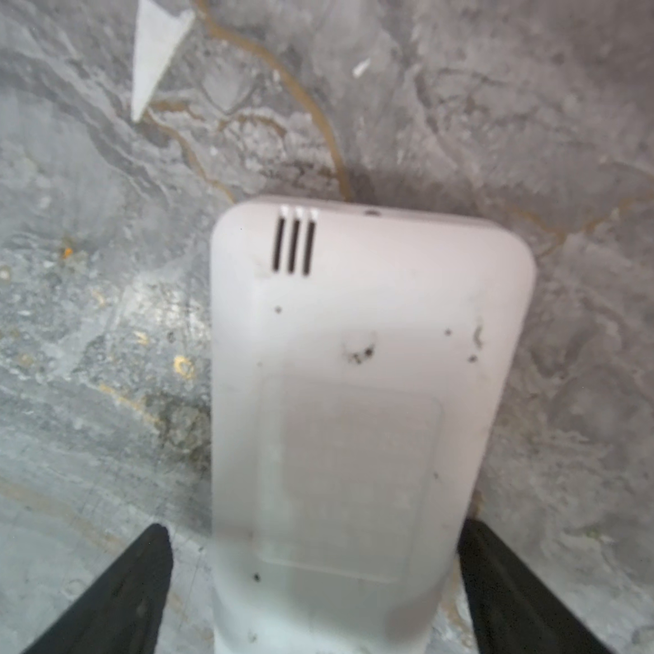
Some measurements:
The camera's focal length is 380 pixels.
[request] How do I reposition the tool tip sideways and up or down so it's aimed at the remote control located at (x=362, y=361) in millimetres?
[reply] right by 9 millimetres and up by 53 millimetres
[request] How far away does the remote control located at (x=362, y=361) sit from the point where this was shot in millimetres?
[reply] 66 millimetres
